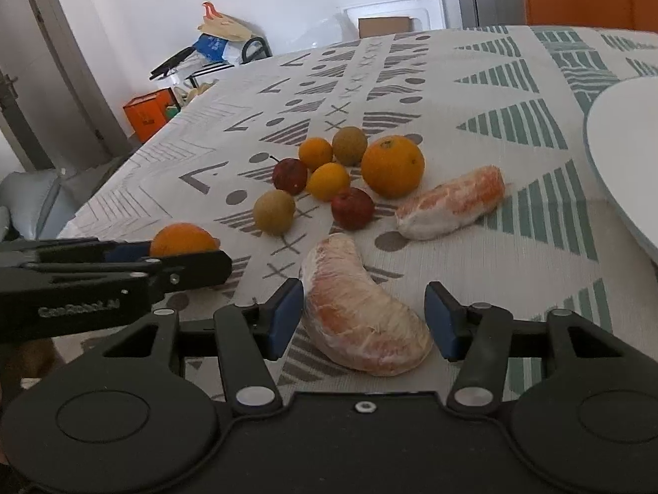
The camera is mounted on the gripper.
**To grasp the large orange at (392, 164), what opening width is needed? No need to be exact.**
About 4 cm, judging by the image.

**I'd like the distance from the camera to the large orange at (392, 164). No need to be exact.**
Approximately 21 cm.

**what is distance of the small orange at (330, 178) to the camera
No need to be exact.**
Roughly 23 cm from the viewpoint.

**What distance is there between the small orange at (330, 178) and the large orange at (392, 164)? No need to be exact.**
Somewhere around 4 cm.

